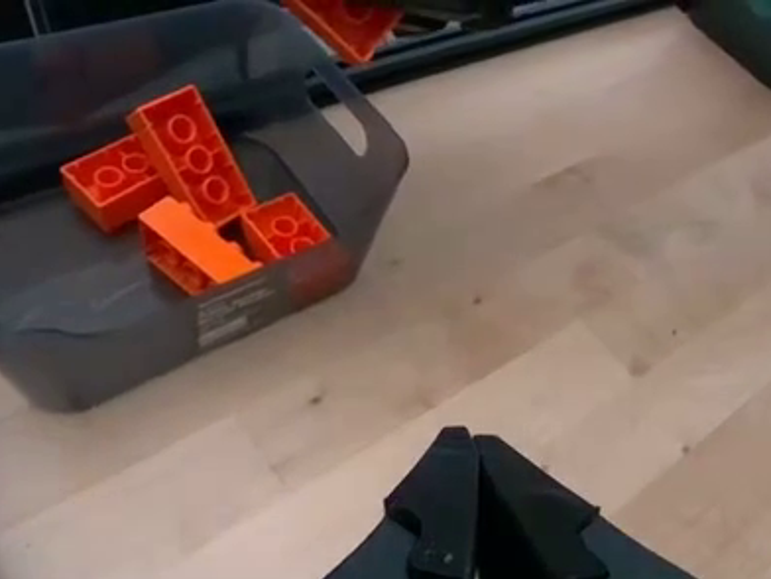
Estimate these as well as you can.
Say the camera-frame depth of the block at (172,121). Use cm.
30.8
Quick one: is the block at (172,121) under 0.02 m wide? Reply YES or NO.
NO
